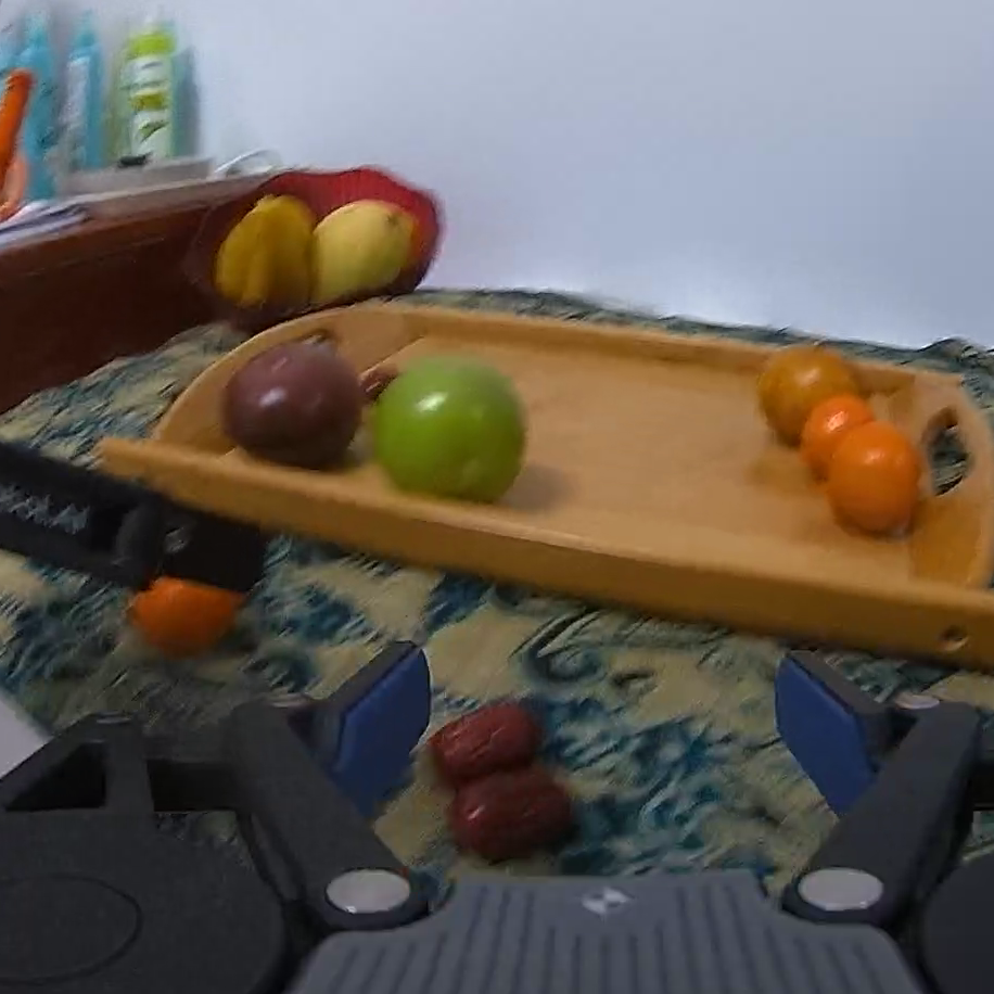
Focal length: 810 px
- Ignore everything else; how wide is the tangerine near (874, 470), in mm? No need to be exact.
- My estimate is 36 mm.
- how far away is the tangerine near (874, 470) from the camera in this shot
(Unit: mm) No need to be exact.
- I'd estimate 293 mm.
